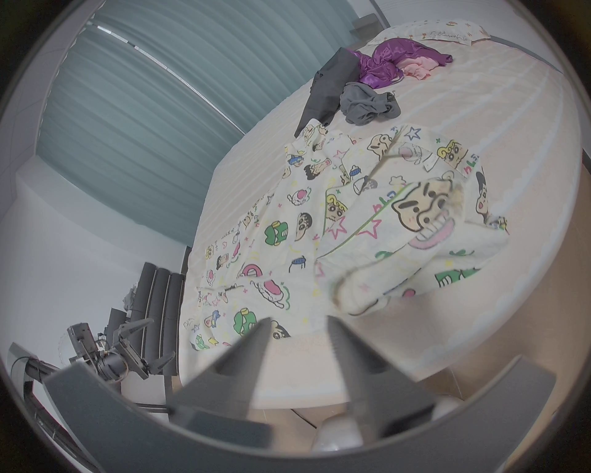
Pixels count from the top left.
- Between the spot at column 215, row 227 and the spot at column 239, row 138, which is at greater depth?
= spot at column 239, row 138
- the depth at the spot at column 210, row 120? Measure in centimetres.
= 110.2
- Could you estimate how far the spot at column 285, row 201 is from the camera? Measure in centimetres.
= 30.8
- which is nearer, the spot at column 294, row 244 or the spot at column 277, row 167
= spot at column 294, row 244
- the depth at the spot at column 203, row 191? Measure in centimetres.
= 160.7
- how far apart the spot at column 215, row 227 and the spot at column 294, row 244
Measure in centimetres.
= 41.3
